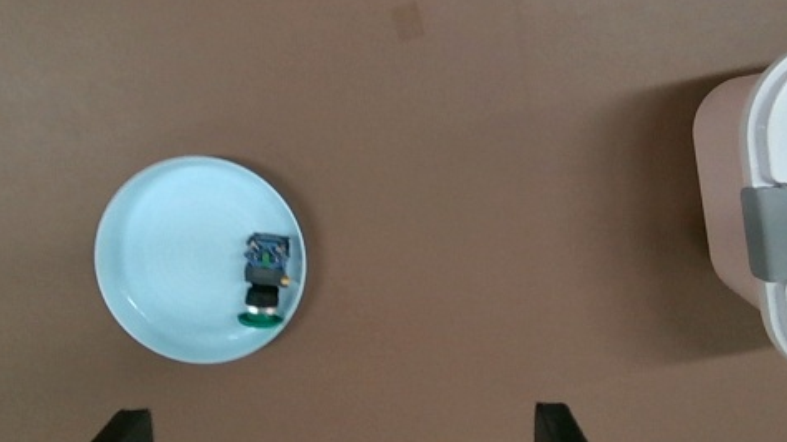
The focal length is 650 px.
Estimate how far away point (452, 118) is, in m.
0.567
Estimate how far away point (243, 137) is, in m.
0.568
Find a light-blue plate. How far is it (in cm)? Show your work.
Position in the image: (178, 223)
Edges: (95, 260), (306, 260)
Size in pixels = 306 − 95 = 211 px
Physical size ≈ 18.4 cm
Depth = focal length × physical size ÷ size in pixels = 650 × 18.4 ÷ 211 = 56.7 cm
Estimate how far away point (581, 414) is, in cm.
60.0
